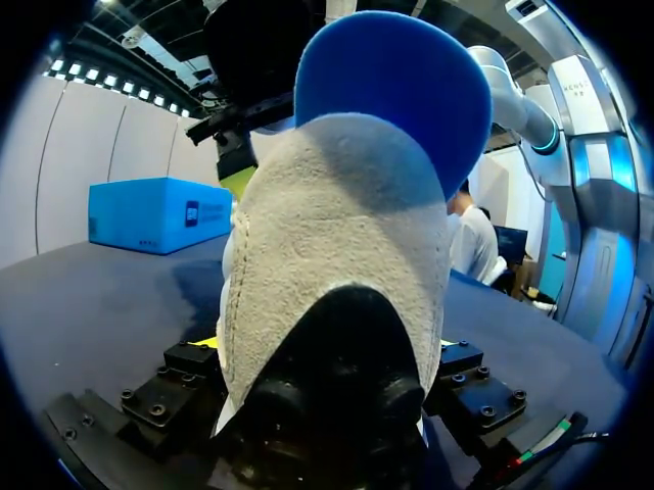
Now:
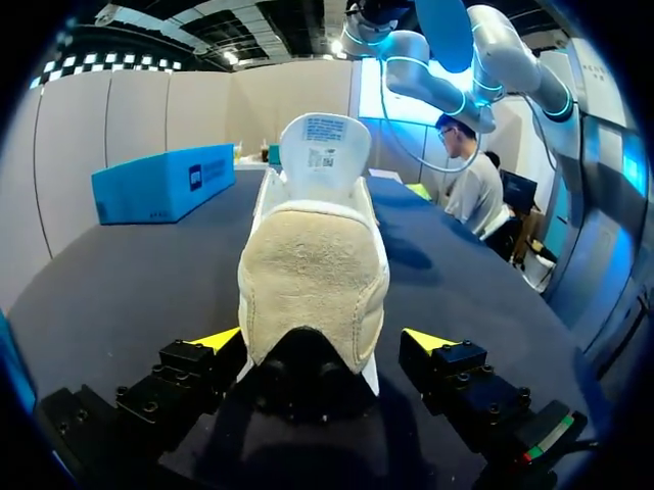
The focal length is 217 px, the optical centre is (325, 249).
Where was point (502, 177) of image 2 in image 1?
[495, 229]
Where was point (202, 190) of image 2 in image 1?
[196, 230]
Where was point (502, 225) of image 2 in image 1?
[498, 276]
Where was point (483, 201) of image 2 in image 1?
[480, 255]
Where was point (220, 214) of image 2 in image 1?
[213, 255]
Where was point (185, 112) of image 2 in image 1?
[188, 160]
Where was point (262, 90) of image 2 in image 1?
[262, 149]
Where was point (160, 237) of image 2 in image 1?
[146, 265]
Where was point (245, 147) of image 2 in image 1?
hidden
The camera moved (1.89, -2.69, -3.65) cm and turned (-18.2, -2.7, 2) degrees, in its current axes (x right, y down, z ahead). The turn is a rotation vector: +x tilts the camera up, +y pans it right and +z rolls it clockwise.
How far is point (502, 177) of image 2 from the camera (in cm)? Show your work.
Same point in image 1: (495, 229)
Lens distortion: too large to triangulate
Depth ≈ 173.6 cm
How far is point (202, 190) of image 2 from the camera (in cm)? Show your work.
Same point in image 1: (196, 230)
Lens distortion: too large to triangulate
Depth ≈ 45.0 cm
